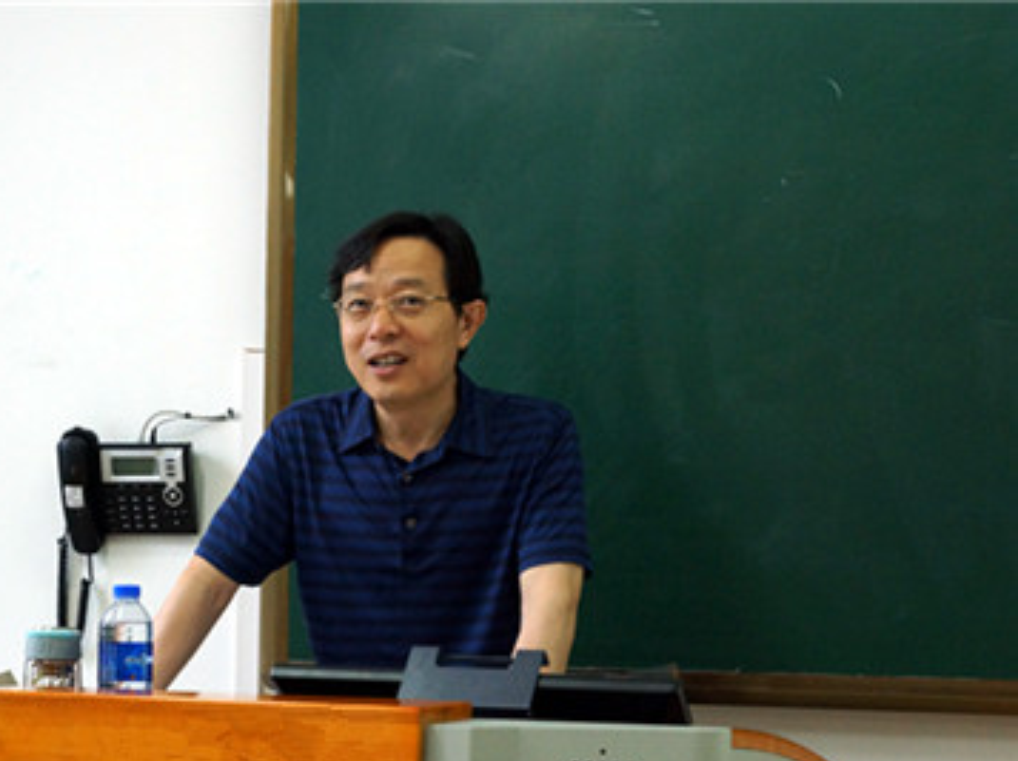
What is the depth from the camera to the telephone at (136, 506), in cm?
380.0
